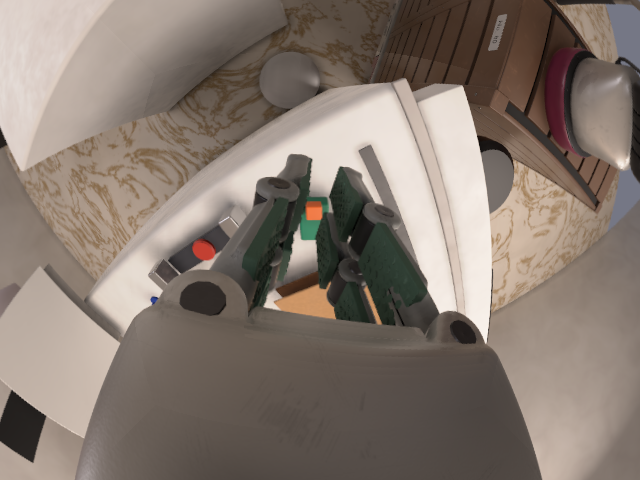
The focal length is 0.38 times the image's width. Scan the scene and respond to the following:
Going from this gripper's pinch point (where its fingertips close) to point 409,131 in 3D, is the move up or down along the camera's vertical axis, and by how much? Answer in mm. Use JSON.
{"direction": "up", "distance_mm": 102}

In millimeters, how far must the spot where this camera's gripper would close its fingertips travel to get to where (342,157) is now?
142

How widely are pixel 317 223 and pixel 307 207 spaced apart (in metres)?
0.029

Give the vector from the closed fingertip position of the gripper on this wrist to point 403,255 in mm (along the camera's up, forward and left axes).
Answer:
(-18, -58, -28)

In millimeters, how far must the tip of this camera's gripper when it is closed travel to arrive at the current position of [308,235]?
150

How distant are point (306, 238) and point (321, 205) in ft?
0.156

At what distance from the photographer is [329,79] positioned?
898mm

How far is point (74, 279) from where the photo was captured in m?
1.331

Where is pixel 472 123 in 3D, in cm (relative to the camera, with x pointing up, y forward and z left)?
(13.7, 22.5, -17.9)

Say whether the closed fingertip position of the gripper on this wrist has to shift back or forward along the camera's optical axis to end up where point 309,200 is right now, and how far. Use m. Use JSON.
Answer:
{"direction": "forward", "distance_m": 0.133}

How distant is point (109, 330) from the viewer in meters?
0.415

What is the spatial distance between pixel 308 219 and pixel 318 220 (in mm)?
17

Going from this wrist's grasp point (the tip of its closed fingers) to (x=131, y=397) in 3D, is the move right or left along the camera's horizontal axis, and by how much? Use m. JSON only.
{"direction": "left", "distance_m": 0.020}

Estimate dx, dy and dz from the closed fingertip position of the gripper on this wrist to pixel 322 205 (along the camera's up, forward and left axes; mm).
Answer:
(23, 128, -6)

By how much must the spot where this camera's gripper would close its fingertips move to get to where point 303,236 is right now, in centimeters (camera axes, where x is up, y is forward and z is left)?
(-0.9, 15.0, 1.6)

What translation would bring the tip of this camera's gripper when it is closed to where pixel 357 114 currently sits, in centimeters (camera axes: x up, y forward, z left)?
(11.2, 9.2, -4.1)

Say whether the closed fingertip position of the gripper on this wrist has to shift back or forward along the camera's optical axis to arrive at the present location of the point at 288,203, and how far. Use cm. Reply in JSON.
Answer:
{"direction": "back", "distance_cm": 4.6}

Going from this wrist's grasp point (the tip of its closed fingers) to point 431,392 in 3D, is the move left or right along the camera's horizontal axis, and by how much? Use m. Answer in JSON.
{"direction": "right", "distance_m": 0.021}

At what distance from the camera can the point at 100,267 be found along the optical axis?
4.790 feet

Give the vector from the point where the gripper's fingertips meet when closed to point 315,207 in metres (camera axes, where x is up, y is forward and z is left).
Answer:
(0.020, 0.117, 0.001)
